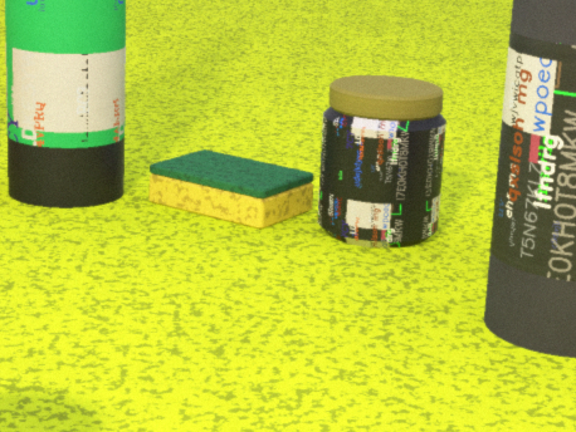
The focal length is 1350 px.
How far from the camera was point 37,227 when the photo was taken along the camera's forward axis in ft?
2.729

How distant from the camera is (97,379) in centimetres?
61.6

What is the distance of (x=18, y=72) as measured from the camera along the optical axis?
2.817ft

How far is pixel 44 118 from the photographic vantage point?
2.814ft

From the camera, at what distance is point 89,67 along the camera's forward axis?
33.59 inches

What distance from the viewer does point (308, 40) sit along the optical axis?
156.8 cm

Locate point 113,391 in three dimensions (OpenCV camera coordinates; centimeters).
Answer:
(-7.8, 7.8, 60.5)

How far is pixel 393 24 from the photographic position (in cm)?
172.7

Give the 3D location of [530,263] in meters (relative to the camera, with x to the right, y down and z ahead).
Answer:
(0.120, 0.023, 0.662)

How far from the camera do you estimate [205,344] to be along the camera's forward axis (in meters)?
0.662

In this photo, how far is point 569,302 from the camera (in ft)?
2.155
